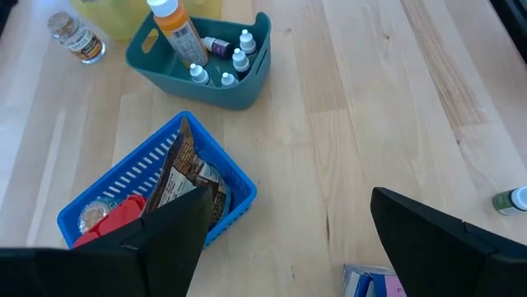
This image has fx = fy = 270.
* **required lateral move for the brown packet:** left
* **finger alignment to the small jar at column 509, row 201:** 19 cm right; 6 cm down
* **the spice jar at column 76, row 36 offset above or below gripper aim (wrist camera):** 8 cm up
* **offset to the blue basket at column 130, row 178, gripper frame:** 14 cm left; 6 cm down; 14 cm forward
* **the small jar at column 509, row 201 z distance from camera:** 22 cm
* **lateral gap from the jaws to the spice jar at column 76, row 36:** 26 cm left
